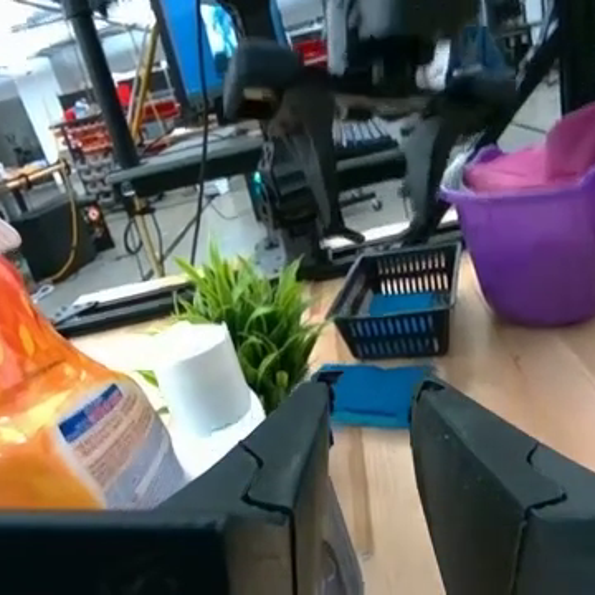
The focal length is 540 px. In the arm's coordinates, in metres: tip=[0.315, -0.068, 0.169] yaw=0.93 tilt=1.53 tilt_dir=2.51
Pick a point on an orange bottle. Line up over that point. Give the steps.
Orange bottle: at (40, 422)
Where the gripper would land: below the picture
Offset right in the picture ≈ -0.114 m
Offset up in the picture ≈ 0.057 m
Picture right, in the arm's axes = (cos(yaw), sin(yaw)) = (cos(0.93), sin(0.93)) = (0.598, 0.802)
Picture up, in the arm's axes = (-sin(yaw), cos(yaw)) = (-0.802, 0.598)
Move = offset right × picture right + offset up × picture up = -0.114 × (0.598, 0.802) + 0.057 × (-0.802, 0.598) = (-0.114, -0.057) m
Goal = tip + move = (0.315, -0.068) + (-0.114, -0.057) = (0.201, -0.125) m
Length of the move = √((-0.114)² + (-0.057)²) = 0.127 m
Lined up before moving (within 0.02 m)? 0.127 ≥ 0.02, so no
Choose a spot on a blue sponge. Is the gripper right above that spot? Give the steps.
Blue sponge: at (374, 389)
Where the gripper would land: below the picture
Offset right in the picture ≈ -0.008 m
Offset up in the picture ≈ 0.271 m
Picture right, in the arm's axes = (cos(yaw), sin(yaw)) = (cos(0.93), sin(0.93)) = (0.598, 0.802)
Picture up, in the arm's axes = (-sin(yaw), cos(yaw)) = (-0.802, 0.598)
Move = offset right × picture right + offset up × picture up = -0.008 × (0.598, 0.802) + 0.271 × (-0.802, 0.598) = (-0.222, 0.156) m
Goal = tip + move = (0.315, -0.068) + (-0.222, 0.156) = (0.093, 0.088) m
Length of the move = √((-0.222)² + 0.156²) = 0.271 m
Lined up (within 0.02 m)? 0.271 ≥ 0.02, so no
